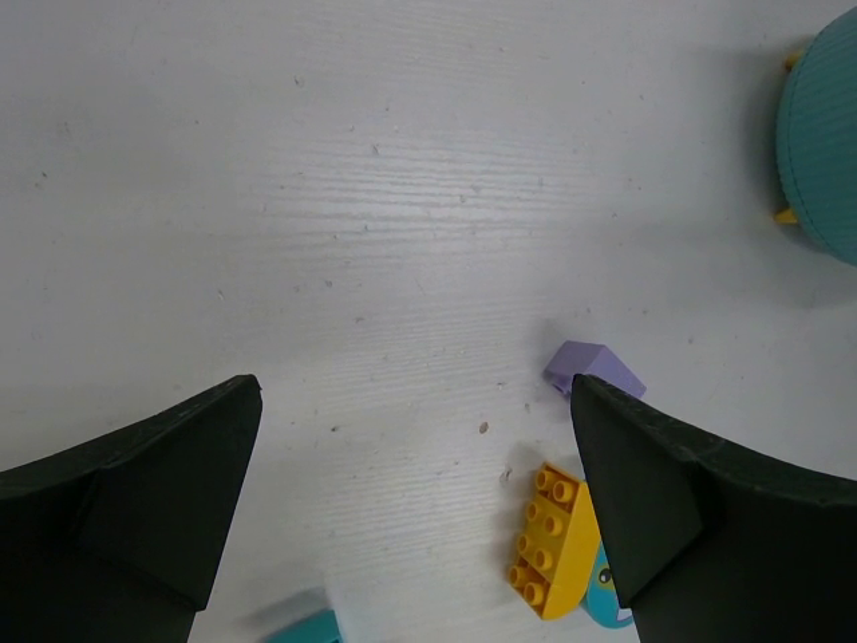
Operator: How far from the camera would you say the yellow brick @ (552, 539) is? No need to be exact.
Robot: 9 in.
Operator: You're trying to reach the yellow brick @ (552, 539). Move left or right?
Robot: Right.
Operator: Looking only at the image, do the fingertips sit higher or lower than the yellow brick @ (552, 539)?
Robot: Higher.
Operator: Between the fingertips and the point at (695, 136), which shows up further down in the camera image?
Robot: The fingertips.
